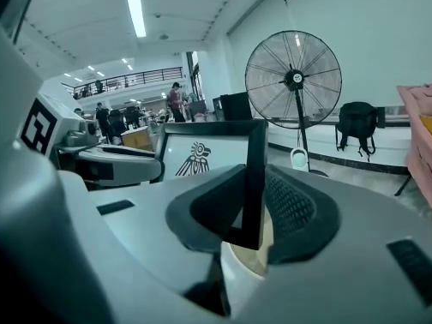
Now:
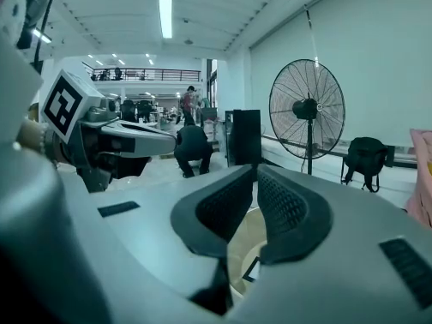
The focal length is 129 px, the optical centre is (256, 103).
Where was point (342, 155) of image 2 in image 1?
[334, 123]
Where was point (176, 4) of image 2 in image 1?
[145, 0]
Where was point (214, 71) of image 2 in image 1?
[196, 64]
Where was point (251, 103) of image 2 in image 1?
[237, 87]
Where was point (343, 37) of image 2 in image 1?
[319, 8]
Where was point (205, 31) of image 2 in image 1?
[179, 23]
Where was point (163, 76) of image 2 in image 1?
[145, 79]
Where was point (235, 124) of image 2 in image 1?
[224, 110]
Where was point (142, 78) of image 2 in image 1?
[124, 85]
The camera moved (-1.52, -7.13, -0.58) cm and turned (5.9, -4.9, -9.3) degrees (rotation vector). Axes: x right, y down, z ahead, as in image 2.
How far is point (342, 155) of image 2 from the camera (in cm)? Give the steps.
Match in image 1: (334, 123)
Lens distortion: too large to triangulate
Estimated depth ≈ 140.1 cm
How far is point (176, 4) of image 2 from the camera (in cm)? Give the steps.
Match in image 1: (145, 0)
Lens distortion: too large to triangulate
Estimated depth ≈ 174.1 cm
